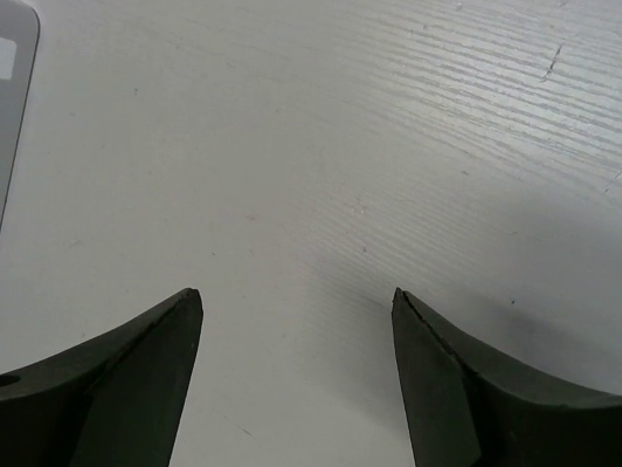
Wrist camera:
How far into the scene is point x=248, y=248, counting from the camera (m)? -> Point x=248, y=248 sits about 0.297 m away.
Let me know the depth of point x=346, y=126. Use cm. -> Roughly 25.7 cm.
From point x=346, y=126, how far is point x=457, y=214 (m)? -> Straight line: 0.078 m.
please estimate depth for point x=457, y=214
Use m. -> Point x=457, y=214 sits about 0.234 m away.
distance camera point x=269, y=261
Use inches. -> It's roughly 11.4 in from the lens.
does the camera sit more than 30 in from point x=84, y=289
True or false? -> false
